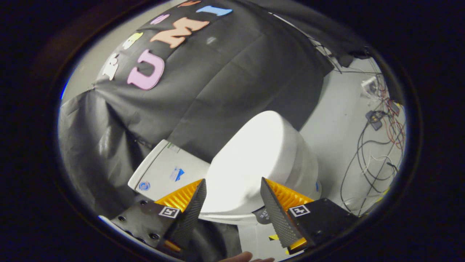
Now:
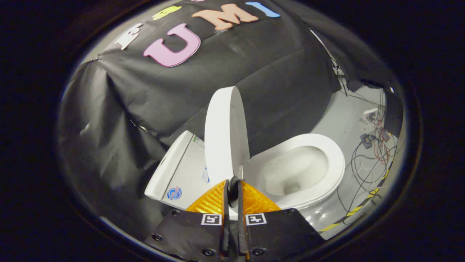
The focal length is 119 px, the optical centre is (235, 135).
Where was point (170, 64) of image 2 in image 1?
[148, 87]
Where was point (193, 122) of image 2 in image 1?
[177, 132]
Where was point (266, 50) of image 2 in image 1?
[222, 50]
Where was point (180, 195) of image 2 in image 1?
[148, 188]
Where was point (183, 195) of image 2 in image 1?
[151, 188]
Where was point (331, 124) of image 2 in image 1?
[329, 108]
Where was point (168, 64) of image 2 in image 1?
[147, 88]
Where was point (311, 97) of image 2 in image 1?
[293, 83]
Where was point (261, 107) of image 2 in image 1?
[234, 106]
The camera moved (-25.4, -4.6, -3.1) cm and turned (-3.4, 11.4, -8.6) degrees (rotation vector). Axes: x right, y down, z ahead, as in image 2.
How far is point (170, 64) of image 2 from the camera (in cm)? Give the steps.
In image 1: (148, 87)
Lens distortion: too large to triangulate
Depth by eye ≈ 45.3 cm
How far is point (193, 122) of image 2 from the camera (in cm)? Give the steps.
In image 1: (177, 132)
Lens distortion: too large to triangulate
Depth by eye ≈ 66.2 cm
